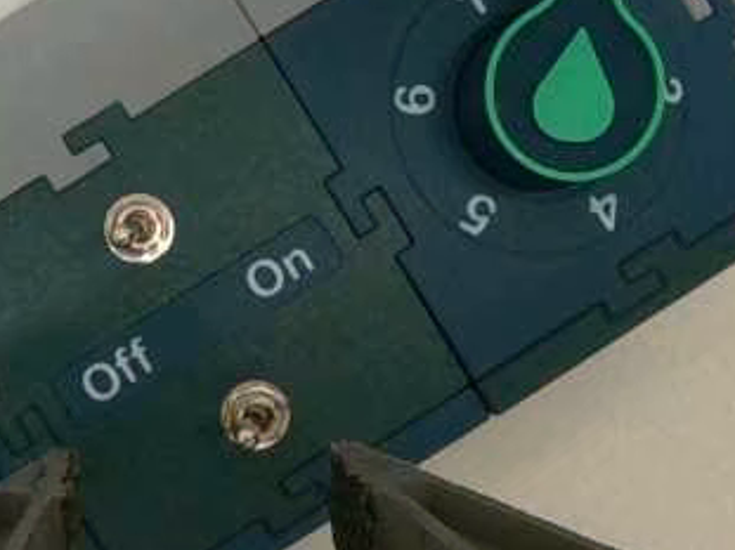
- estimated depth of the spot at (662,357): 14.7in
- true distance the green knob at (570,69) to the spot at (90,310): 4.9in
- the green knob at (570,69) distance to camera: 9.8in
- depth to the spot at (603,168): 9.9in
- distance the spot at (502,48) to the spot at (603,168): 1.4in
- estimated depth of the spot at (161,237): 9.7in
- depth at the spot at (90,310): 9.6in
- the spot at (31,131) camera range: 9.4in
